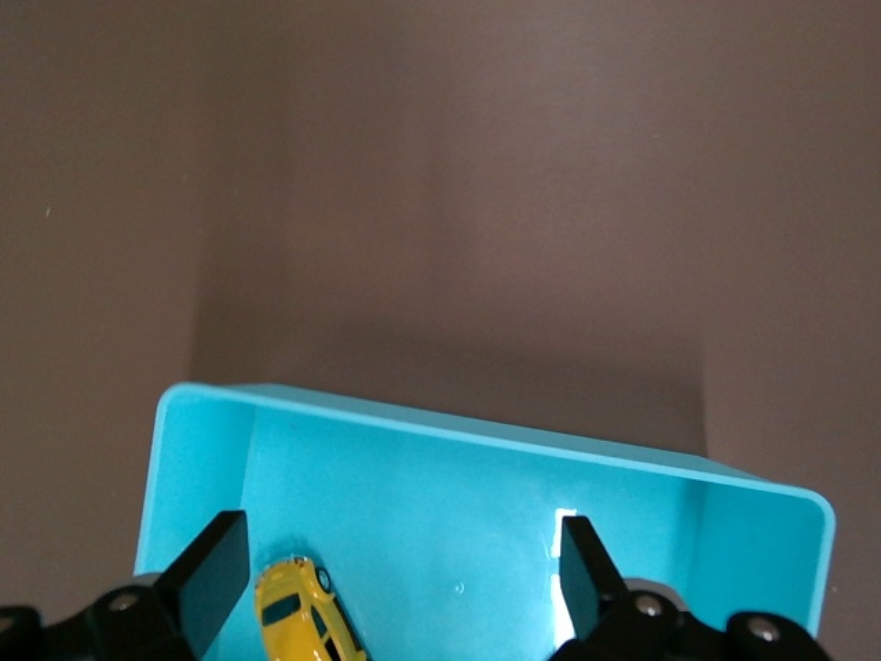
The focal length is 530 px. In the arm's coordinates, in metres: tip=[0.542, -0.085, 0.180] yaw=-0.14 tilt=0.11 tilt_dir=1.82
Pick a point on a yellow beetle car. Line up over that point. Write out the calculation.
Yellow beetle car: pixel (304, 625)
Going straight down, the gripper lands at: (437, 421)
Gap right in the image ≈ -0.080 m
Gap up in the image ≈ -0.116 m
Image right, in the arm's axes = (cos(yaw), sin(yaw)) = (cos(-0.14), sin(-0.14)) = (0.990, -0.140)
Image up, in the arm's axes = (-sin(yaw), cos(yaw)) = (0.140, 0.990)
Move = gap right × image right + gap up × image up = -0.080 × (0.990, -0.140) + (-0.116) × (0.140, 0.990) = (-0.095, -0.104) m
Goal = tip + move = (0.542, -0.085) + (-0.095, -0.104) = (0.447, -0.189) m
Distance to move = √((-0.095)² + (-0.104)²) = 0.141 m
Lined up before the move (within 0.02 m)? 0.141 ≥ 0.02, so no
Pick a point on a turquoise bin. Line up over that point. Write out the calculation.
Turquoise bin: pixel (430, 512)
Going straight down, the gripper lands at: (437, 421)
Gap right in the image ≈ -0.006 m
Gap up in the image ≈ -0.059 m
Image right, in the arm's axes = (cos(yaw), sin(yaw)) = (cos(-0.14), sin(-0.14)) = (0.990, -0.140)
Image up, in the arm's axes = (-sin(yaw), cos(yaw)) = (0.140, 0.990)
Move = gap right × image right + gap up × image up = -0.006 × (0.990, -0.140) + (-0.059) × (0.140, 0.990) = (-0.014, -0.058) m
Goal = tip + move = (0.542, -0.085) + (-0.014, -0.058) = (0.528, -0.143) m
Distance to move = √((-0.014)² + (-0.058)²) = 0.060 m
Lined up before the move (within 0.02 m)? 0.060 ≥ 0.02, so no
